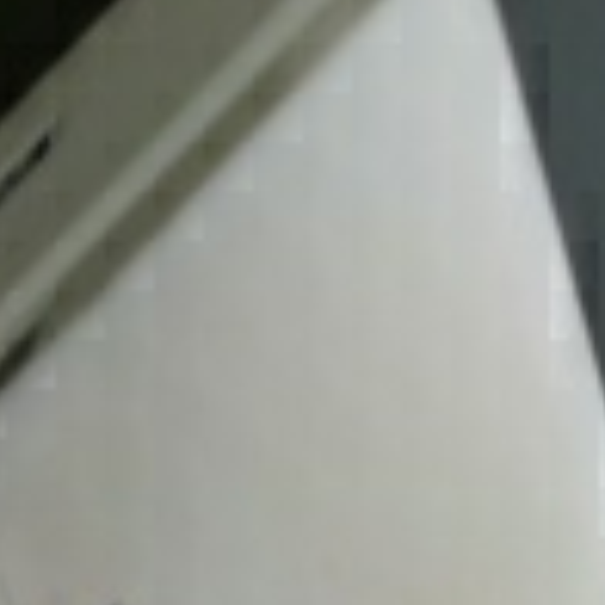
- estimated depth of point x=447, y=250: 9.4 cm
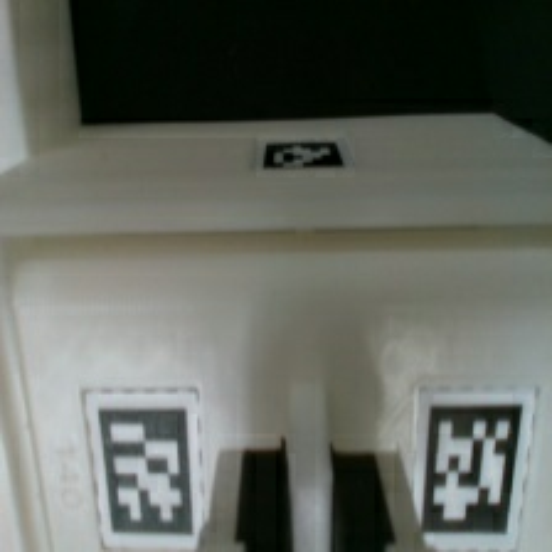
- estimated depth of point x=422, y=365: 8.3 cm
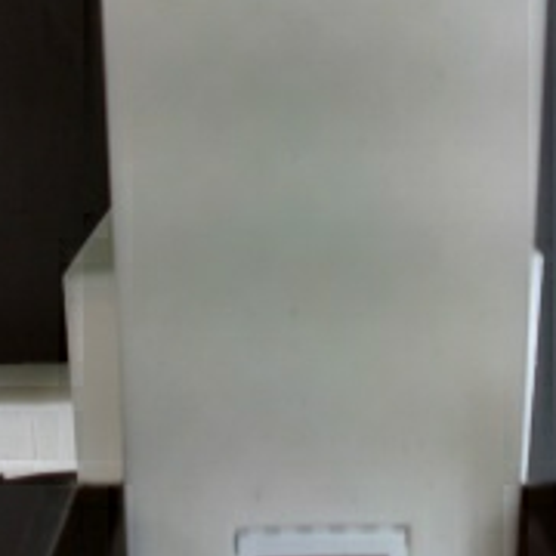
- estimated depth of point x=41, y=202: 24.9 cm
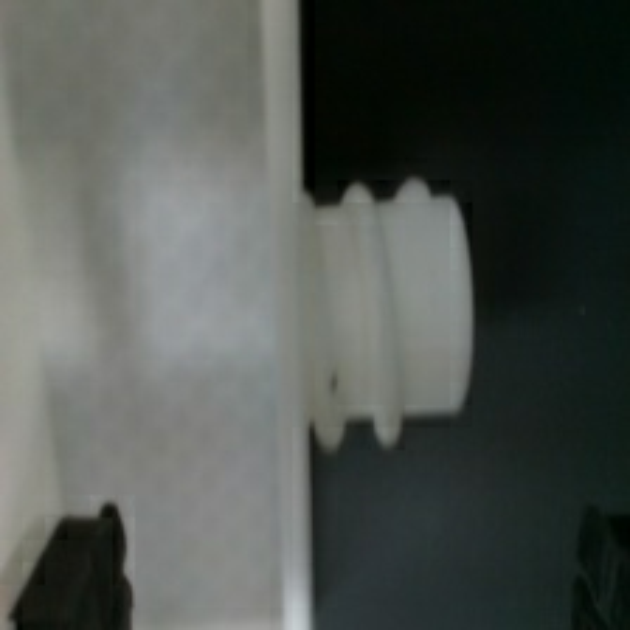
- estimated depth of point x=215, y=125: 9.7 cm
